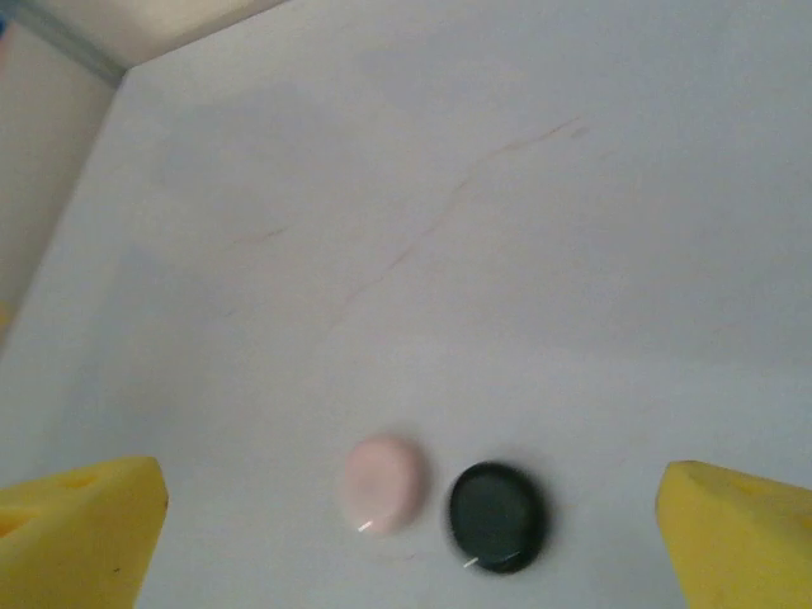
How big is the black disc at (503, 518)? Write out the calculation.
Actual size ≈ 4.6 cm
Edges: (448, 518), (547, 518)
Size in the image = 547 − 448 = 99 px
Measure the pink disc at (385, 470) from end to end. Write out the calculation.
Actual size ≈ 5.2 cm
Edges: (380, 534), (389, 435)
Size in the image = √((389 − 380)² + (534 − 435)²) = 99 px
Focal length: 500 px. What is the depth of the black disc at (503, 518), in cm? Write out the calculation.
Depth = focal length × actual size ÷ size in the image = 500 × 4.6 ÷ 99 = 23.2 cm
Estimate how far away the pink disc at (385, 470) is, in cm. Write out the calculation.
Depth = focal length × actual size ÷ size in the image = 500 × 5.2 ÷ 99 = 26.3 cm
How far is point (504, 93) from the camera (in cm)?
33.2
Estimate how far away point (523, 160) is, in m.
0.30
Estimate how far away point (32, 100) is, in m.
0.70
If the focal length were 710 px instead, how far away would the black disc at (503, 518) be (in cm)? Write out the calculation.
Depth = focal length × actual size ÷ size in the image = 710 × 4.6 ÷ 99 = 33.0 cm
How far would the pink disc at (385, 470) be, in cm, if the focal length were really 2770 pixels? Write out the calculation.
Depth = focal length × actual size ÷ size in the image = 2770 × 5.2 ÷ 99 = 145.5 cm
